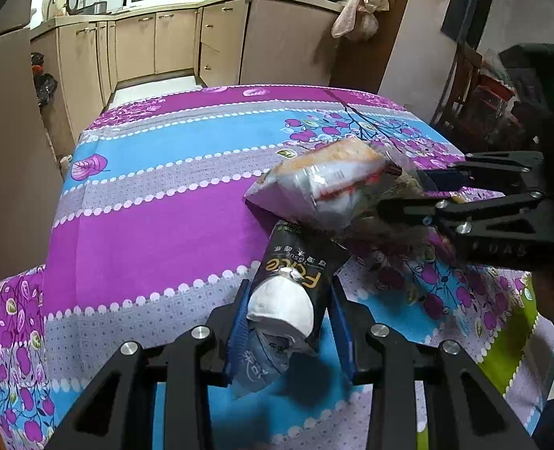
Which has more distance from the camera: the black tissue packet at [297, 283] or the dark chair at [463, 93]?
1) the black tissue packet 2) the dark chair
-> 2) the dark chair
Would you say the spot at [245, 231] or the spot at [477, 133] is farther from the camera?
1) the spot at [477, 133] 2) the spot at [245, 231]
-> 1) the spot at [477, 133]
How far off is the spot at [240, 334] from whoever took this picture?
1) 0.335 m 2) 0.678 m 3) 0.082 m 4) 0.165 m
-> 3) 0.082 m
Need depth of the spot at [466, 106] from the camera.
1) 1.208 m 2) 2.379 m 3) 4.687 m
-> 1) 1.208 m
Camera-to-spot at [403, 89] range?
1) 1.612 m 2) 1.000 m 3) 0.621 m 4) 0.385 m
-> 2) 1.000 m
Give me the depth of the spot at [150, 187].
1) 0.088 m 2) 0.168 m 3) 0.319 m
-> 2) 0.168 m
How much distance lies between the spot at [477, 133] and the dark chair at [463, 93], point to point?
1) 0.307 m 2) 0.561 m
-> 1) 0.307 m
Tell me the distance between the camera and the spot at [259, 205].
1) 0.043 m 2) 0.159 m 3) 0.303 m 4) 0.083 m
-> 2) 0.159 m
